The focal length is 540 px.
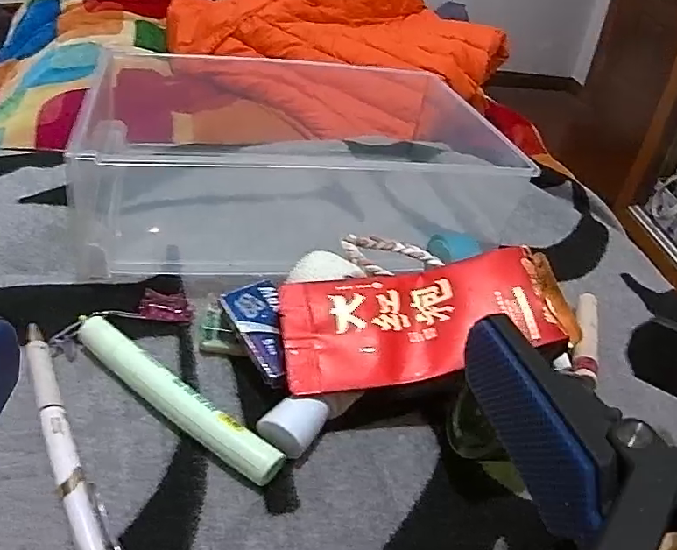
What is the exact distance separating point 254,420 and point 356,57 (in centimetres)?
56.0

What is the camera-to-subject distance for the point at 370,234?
0.30 meters

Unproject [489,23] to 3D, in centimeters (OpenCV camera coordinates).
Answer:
(69.7, -105.3, 210.7)

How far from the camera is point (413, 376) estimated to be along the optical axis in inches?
8.69

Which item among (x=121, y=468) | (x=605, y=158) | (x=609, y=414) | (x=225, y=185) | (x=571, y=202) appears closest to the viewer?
(x=609, y=414)

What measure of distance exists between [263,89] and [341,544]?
313 mm

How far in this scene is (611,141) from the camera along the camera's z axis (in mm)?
2199

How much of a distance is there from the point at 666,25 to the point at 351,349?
2364mm

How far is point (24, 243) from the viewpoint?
0.855 feet

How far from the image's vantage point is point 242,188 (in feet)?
0.83

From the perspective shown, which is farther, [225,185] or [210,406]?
[225,185]

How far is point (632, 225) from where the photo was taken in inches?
61.13

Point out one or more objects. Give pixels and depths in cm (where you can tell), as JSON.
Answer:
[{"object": "orange jacket", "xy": [331, 30], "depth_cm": 69.2}, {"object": "red tea pouch", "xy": [384, 323], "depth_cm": 23.4}, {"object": "white pen", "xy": [68, 459], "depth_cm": 17.5}, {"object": "patchwork quilt", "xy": [68, 30], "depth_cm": 70.3}, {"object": "clear plastic bin", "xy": [471, 148]}, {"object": "pale green marker", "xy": [178, 398], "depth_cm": 20.5}]

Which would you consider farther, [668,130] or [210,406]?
[668,130]

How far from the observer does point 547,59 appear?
2.35 meters

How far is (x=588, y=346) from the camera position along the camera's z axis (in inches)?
10.83

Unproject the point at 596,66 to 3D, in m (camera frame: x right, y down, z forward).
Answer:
(1.321, -0.937, 2.306)

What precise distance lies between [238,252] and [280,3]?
54.4 cm
